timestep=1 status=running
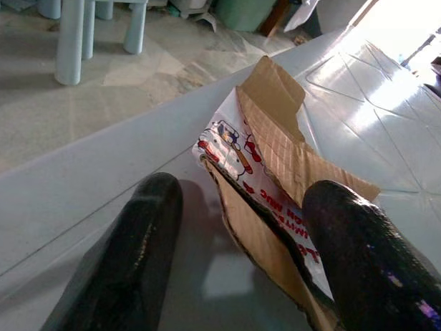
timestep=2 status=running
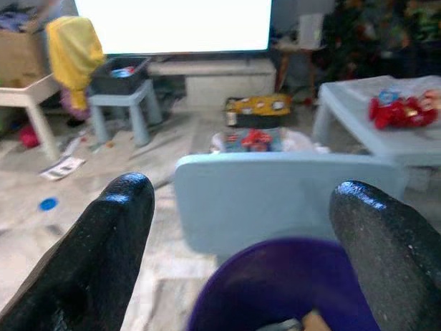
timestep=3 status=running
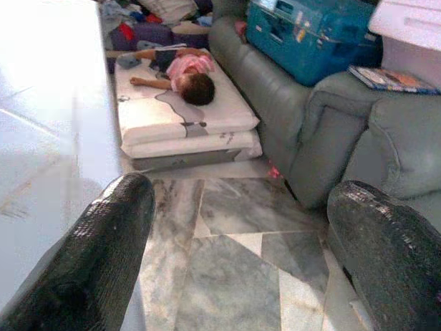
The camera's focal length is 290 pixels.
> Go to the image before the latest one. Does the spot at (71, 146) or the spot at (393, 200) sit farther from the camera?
The spot at (71, 146).
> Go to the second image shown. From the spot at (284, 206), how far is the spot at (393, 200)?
About 0.351 m.
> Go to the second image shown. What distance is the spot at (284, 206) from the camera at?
About 0.425 m.
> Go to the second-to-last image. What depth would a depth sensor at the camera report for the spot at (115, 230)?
About 0.068 m.
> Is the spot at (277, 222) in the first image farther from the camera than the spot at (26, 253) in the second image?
No.
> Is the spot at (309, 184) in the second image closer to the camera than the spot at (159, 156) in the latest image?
Yes.
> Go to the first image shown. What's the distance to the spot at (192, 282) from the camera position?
About 0.095 m.
